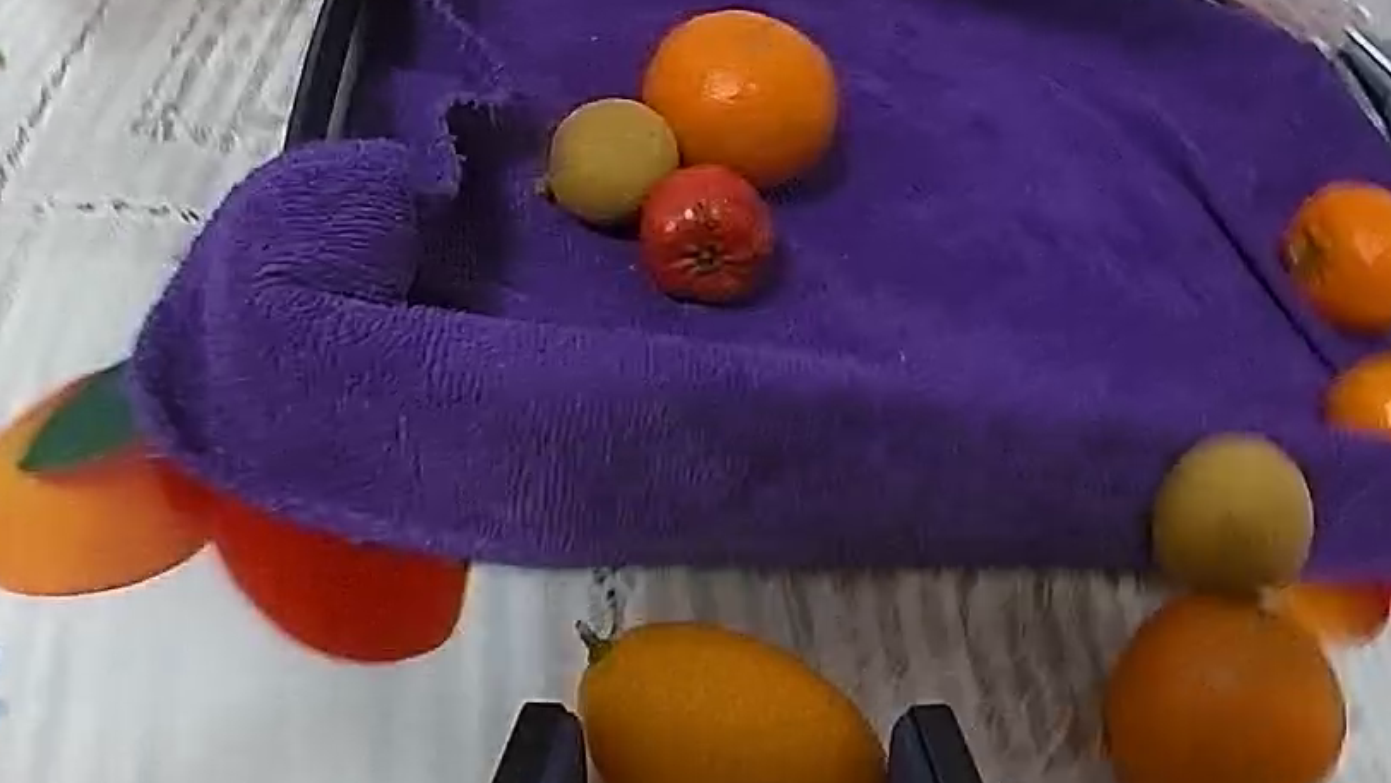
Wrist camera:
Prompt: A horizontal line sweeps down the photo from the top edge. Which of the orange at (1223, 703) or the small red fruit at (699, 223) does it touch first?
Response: the small red fruit

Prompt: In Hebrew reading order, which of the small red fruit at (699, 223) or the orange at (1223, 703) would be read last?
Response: the small red fruit

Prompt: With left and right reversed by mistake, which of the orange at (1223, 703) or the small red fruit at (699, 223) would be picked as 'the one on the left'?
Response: the orange

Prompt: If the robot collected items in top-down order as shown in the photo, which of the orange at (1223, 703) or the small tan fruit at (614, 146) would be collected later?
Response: the orange

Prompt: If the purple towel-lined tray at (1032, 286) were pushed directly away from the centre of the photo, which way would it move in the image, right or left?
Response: right

